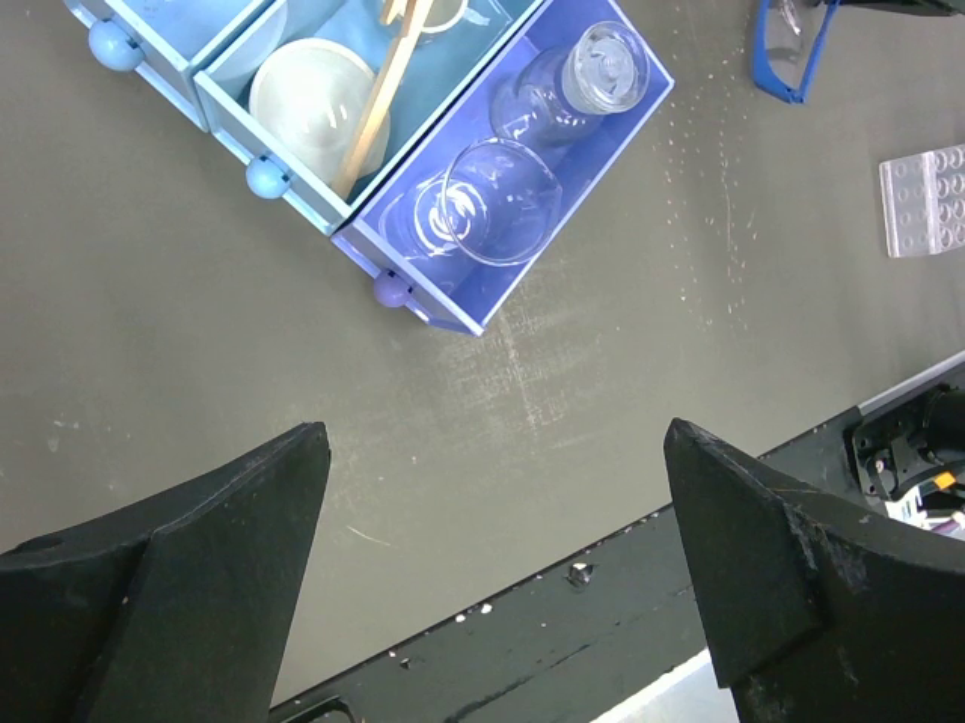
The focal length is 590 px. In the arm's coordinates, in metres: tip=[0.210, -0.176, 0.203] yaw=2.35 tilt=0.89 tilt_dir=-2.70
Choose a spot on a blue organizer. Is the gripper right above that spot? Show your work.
Blue organizer: at (159, 38)
Where the gripper would land: (367, 383)
Gap right in the image ≈ -0.087 m
Gap up in the image ≈ 0.135 m
Image right, in the arm's axes = (cos(yaw), sin(yaw)) = (cos(2.35), sin(2.35)) = (-0.703, 0.711)
Image up, in the arm's axes = (-sin(yaw), cos(yaw)) = (-0.711, -0.703)
Move = gap right × image right + gap up × image up = -0.087 × (-0.703, 0.711) + 0.135 × (-0.711, -0.703) = (-0.035, -0.157) m
New position = tip + move = (0.210, -0.176) + (-0.035, -0.157) = (0.175, -0.333) m
Length of the move = √((-0.035)² + (-0.157)²) = 0.161 m
Lined up (within 0.02 m)? 0.161 ≥ 0.02, so no
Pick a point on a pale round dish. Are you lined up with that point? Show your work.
Pale round dish: at (312, 83)
Where the gripper would land: (367, 383)
Gap right in the image ≈ -0.030 m
Gap up in the image ≈ 0.145 m
Image right, in the arm's axes = (cos(yaw), sin(yaw)) = (cos(2.35), sin(2.35)) = (-0.703, 0.711)
Image up, in the arm's axes = (-sin(yaw), cos(yaw)) = (-0.711, -0.703)
Move = gap right × image right + gap up × image up = -0.030 × (-0.703, 0.711) + 0.145 × (-0.711, -0.703) = (-0.082, -0.123) m
New position = tip + move = (0.210, -0.176) + (-0.082, -0.123) = (0.128, -0.299) m
Length of the move = √((-0.082)² + (-0.123)²) = 0.148 m
Lined up (within 0.02 m)? 0.148 ≥ 0.02, so no
